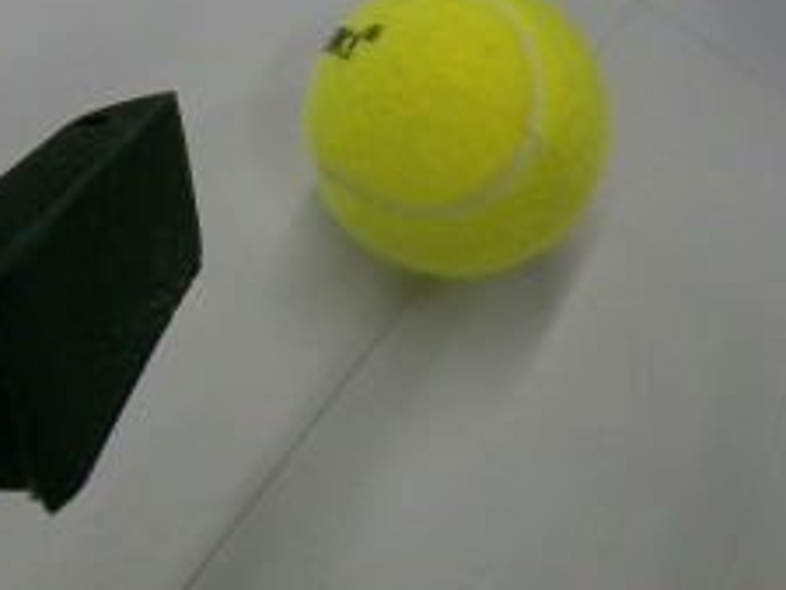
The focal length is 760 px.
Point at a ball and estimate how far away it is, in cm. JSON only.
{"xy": [459, 123], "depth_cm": 13.9}
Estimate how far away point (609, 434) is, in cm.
17.6
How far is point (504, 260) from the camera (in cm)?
15.9
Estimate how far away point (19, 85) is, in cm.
18.9
